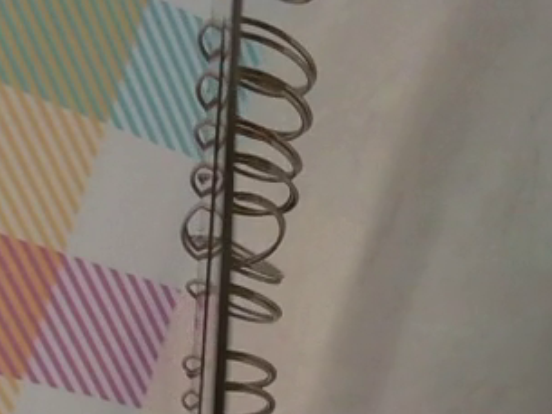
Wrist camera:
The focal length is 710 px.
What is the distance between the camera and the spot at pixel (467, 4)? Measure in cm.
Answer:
around 31.5 centimetres
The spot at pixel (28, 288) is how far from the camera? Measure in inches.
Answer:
around 17.2 inches
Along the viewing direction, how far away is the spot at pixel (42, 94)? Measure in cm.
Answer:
around 43.8 centimetres
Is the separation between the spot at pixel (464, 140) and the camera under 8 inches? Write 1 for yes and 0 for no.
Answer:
0
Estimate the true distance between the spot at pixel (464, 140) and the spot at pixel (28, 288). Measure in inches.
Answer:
around 11.2 inches
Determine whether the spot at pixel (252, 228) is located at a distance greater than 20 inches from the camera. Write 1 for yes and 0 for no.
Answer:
0
